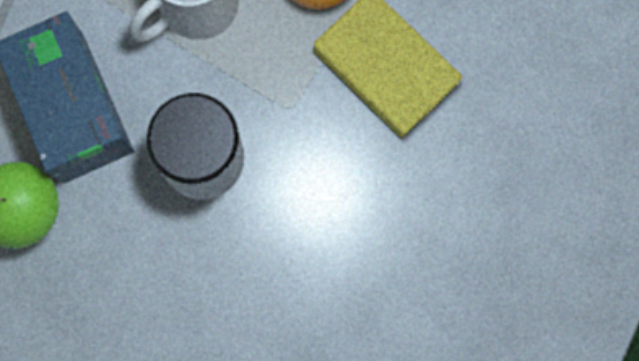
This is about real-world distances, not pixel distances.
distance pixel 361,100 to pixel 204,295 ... 22 cm
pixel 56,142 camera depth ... 85 cm
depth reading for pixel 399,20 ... 92 cm
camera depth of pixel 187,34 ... 93 cm
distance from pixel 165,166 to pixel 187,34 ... 16 cm
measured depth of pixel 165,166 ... 82 cm
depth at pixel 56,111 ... 85 cm
